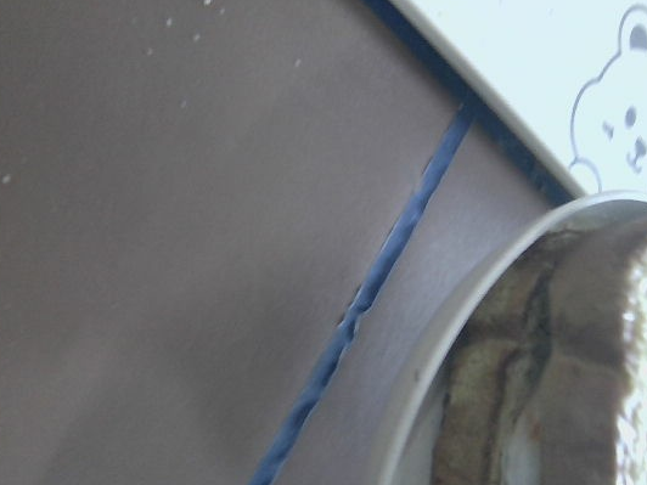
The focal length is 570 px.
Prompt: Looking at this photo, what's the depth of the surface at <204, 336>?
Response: Seen from the camera, the surface at <204, 336> lies at a depth of 195 mm.

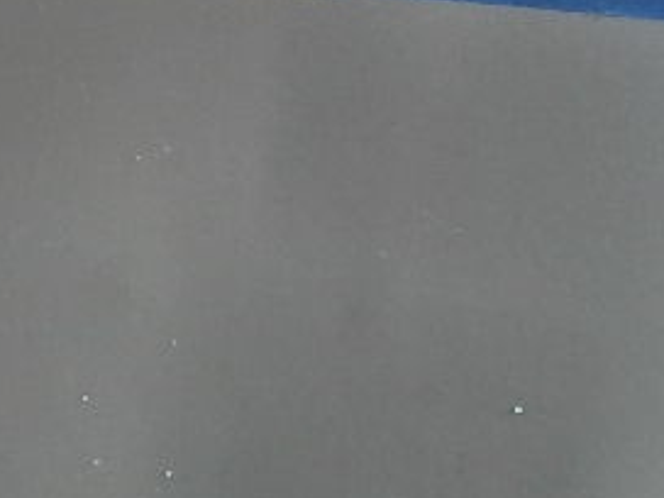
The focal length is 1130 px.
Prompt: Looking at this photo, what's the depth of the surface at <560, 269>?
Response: Seen from the camera, the surface at <560, 269> lies at a depth of 276 mm.

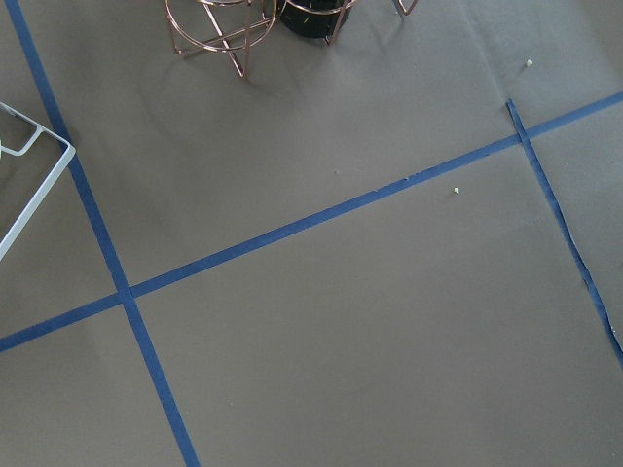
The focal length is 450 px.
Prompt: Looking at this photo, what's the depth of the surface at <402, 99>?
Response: Seen from the camera, the surface at <402, 99> lies at a depth of 433 mm.

